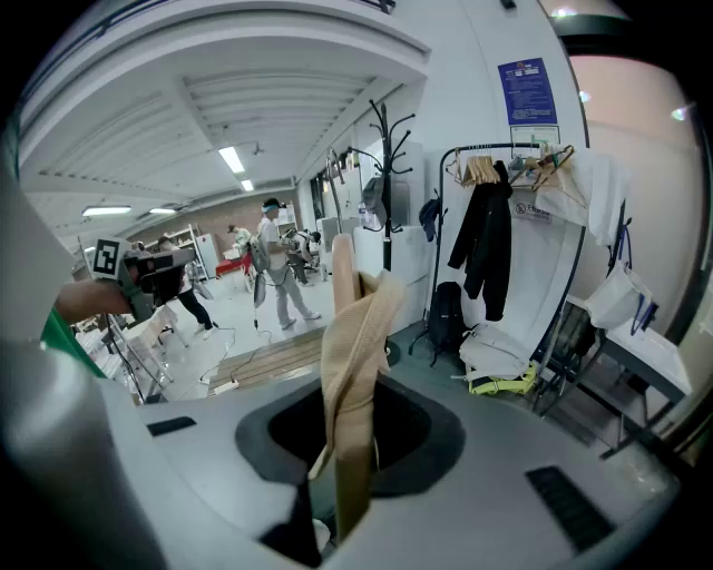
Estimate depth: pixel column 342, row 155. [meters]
~2.85 m.
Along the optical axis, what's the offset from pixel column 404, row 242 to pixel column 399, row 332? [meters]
~0.38 m.
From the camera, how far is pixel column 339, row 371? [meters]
~0.08 m.
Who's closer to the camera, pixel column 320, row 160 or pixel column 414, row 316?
Pixel column 414, row 316.
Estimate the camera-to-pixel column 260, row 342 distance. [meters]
~2.00 m.
